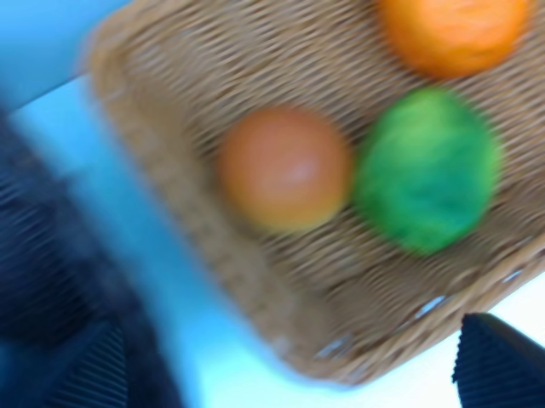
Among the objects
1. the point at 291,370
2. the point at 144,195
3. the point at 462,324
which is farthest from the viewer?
the point at 144,195

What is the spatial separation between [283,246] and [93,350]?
182 mm

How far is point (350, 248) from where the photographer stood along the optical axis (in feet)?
0.926

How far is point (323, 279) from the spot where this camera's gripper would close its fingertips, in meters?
0.156

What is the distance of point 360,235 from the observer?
28.4cm

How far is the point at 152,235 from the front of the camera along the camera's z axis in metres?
0.267

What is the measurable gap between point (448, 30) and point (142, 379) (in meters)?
0.227

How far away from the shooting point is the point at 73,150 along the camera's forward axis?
274mm

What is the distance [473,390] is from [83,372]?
81 millimetres

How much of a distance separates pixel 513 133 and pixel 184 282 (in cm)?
20.9

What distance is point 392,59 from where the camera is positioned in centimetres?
30.2

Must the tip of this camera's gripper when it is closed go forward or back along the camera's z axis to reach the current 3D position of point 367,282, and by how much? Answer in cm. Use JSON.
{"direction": "forward", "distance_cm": 14.9}

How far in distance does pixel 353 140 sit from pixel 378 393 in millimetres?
135

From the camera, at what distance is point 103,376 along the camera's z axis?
0.108 m

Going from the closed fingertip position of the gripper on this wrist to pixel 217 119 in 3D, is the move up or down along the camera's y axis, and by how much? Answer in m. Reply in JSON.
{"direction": "up", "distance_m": 0.080}

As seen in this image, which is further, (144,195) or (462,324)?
(144,195)

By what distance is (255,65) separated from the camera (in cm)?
29.6

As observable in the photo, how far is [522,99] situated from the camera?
311 mm

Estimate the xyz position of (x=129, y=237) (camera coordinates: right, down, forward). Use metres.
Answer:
(-0.076, 0.016, 0.267)

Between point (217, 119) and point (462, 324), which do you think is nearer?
point (462, 324)

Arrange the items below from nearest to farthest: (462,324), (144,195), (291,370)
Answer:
(462,324) < (291,370) < (144,195)

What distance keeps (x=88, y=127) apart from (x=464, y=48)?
0.204 metres

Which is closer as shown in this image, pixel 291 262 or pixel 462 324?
pixel 462 324

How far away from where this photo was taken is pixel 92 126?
0.910ft

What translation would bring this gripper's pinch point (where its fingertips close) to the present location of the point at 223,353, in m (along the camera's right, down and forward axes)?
(-0.030, 0.043, 0.134)

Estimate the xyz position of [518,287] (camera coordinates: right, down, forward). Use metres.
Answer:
(0.116, 0.039, 0.251)

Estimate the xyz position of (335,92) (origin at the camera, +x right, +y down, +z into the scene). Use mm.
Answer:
(34, -66, 297)
